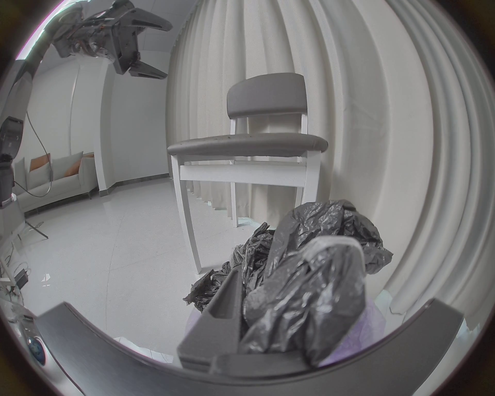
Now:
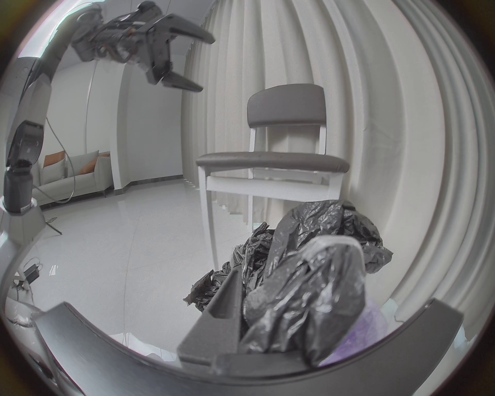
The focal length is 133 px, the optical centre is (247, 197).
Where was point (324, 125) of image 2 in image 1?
[305, 113]
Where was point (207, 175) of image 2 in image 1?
[180, 164]
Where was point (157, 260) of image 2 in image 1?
[140, 259]
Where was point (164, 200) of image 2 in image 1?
[148, 200]
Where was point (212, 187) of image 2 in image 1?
[185, 176]
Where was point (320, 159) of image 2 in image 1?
[294, 137]
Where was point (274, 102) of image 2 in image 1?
[254, 92]
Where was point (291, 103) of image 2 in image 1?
[271, 92]
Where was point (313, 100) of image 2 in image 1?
[293, 89]
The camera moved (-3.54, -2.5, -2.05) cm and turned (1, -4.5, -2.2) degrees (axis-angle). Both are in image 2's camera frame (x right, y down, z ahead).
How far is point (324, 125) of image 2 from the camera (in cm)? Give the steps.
Same point in image 1: (305, 113)
Lens distortion: too large to triangulate
Depth by eye ≈ 49.6 cm
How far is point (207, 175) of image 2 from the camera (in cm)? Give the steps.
Same point in image 1: (180, 164)
Lens distortion: too large to triangulate
Depth by eye ≈ 37.0 cm
